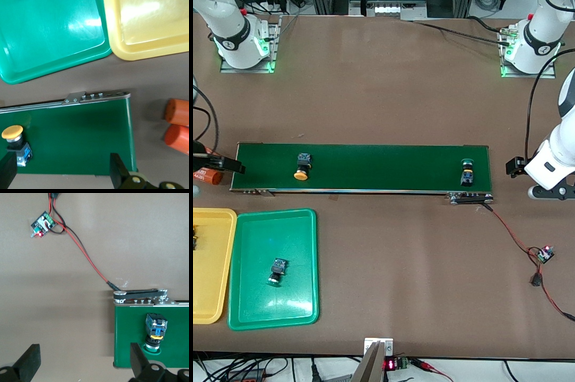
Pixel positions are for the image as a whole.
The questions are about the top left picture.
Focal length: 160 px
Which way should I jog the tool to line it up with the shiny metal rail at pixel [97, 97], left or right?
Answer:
Looks like right.
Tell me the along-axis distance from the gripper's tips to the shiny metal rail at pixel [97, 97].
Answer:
Approximately 11.0 centimeters.
